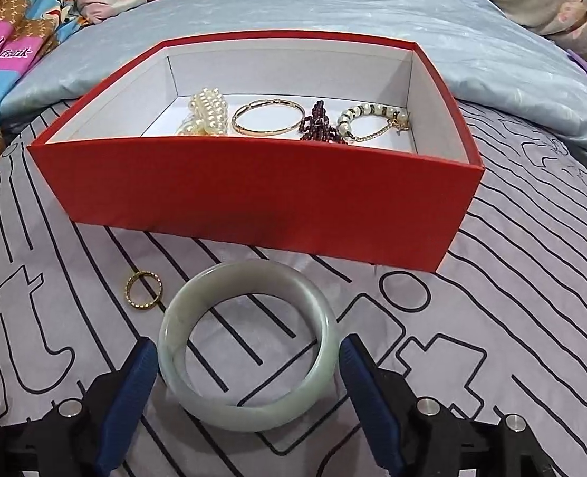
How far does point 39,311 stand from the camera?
13.9cm

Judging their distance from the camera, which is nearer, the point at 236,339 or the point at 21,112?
the point at 236,339

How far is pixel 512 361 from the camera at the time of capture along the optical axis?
122 millimetres

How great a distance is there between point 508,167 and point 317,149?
7.52 inches

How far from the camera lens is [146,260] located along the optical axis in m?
0.16

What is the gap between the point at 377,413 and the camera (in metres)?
0.08

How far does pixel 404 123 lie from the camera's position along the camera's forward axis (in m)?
0.24

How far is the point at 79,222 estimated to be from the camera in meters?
0.18

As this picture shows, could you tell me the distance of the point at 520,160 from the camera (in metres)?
0.22

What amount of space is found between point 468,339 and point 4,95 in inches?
24.61

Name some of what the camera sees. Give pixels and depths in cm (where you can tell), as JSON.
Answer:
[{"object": "small gold ring", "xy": [143, 289]}, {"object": "pearl chain bracelet", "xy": [375, 119]}, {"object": "pale green jade bangle", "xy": [248, 344]}, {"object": "gold bangle", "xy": [270, 116]}, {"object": "grey striped bedcover", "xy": [509, 381], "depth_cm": 11.6}, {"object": "red box", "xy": [257, 201], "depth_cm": 14.1}]

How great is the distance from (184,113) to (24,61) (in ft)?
1.41

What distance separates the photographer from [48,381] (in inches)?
4.53

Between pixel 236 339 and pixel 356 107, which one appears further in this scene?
pixel 356 107

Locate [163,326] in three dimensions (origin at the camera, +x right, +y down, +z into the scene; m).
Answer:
(-0.053, 0.036, 0.122)

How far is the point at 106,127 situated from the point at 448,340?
25.5 cm

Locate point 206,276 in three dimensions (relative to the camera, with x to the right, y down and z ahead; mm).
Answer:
(-37, 16, 136)

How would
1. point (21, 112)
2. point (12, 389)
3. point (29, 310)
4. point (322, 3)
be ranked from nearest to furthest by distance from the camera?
point (12, 389)
point (29, 310)
point (21, 112)
point (322, 3)
